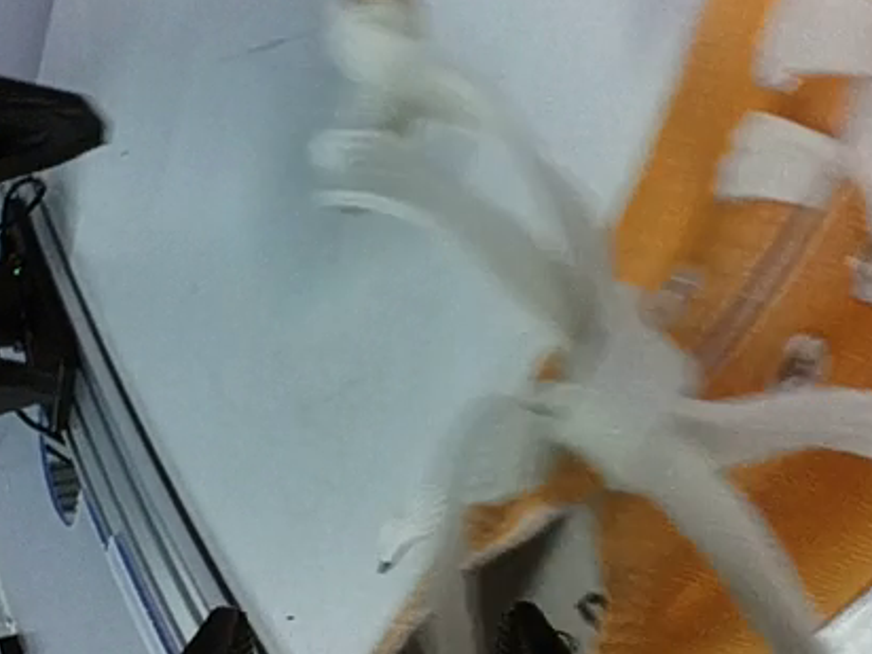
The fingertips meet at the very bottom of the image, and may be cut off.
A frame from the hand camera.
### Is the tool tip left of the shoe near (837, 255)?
yes

